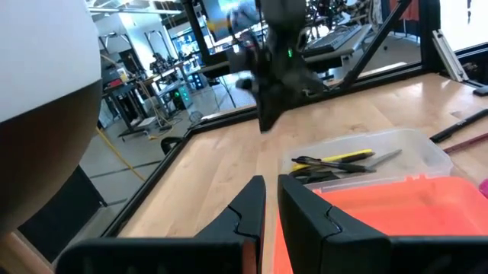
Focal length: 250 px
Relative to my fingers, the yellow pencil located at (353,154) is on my right.
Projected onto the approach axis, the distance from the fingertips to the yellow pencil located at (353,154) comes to 11.5 inches.
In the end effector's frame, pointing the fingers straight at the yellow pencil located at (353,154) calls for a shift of 6.8 inches to the right and 4.4 inches down.
